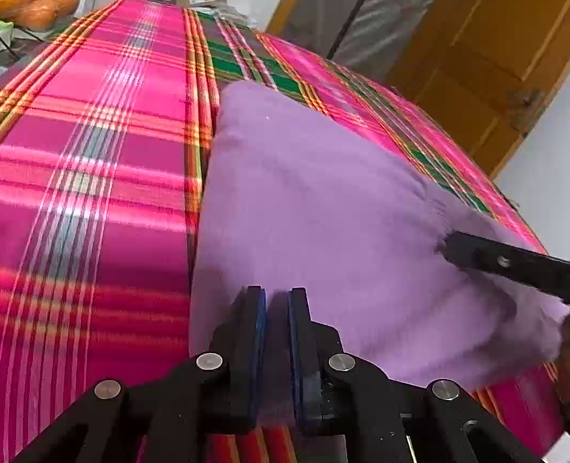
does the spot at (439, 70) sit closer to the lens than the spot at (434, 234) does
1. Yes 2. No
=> 2
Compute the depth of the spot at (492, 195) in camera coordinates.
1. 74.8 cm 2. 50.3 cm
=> 2
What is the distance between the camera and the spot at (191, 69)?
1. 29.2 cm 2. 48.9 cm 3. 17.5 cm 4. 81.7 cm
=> 1
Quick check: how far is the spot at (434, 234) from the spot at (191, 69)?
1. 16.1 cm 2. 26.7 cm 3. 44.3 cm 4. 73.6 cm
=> 2
